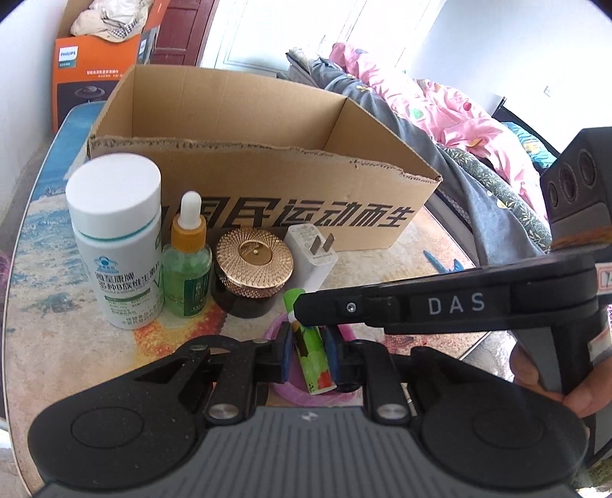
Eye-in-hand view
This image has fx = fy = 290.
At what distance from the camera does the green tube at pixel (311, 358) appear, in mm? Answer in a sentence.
The camera is separated from the green tube at pixel (311, 358) by 145 mm.
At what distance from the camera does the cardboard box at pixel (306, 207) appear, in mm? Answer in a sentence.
The camera is separated from the cardboard box at pixel (306, 207) by 225 mm.
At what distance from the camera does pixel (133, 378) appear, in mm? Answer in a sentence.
The camera is separated from pixel (133, 378) by 70 mm.
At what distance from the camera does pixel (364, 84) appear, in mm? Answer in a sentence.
The camera is separated from pixel (364, 84) by 830 mm.
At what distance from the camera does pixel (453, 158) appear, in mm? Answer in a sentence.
The camera is separated from pixel (453, 158) by 566 mm.
